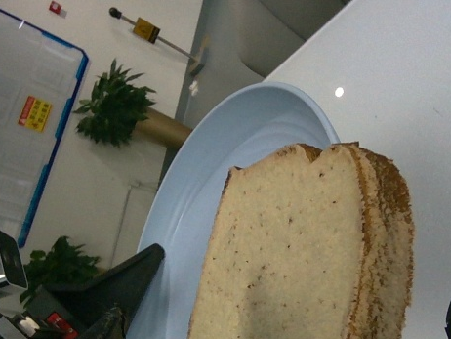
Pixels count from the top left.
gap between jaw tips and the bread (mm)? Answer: ~22 mm
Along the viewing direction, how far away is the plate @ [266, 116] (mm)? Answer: ~217 mm
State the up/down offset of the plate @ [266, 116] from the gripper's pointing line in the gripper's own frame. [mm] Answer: up 13 mm
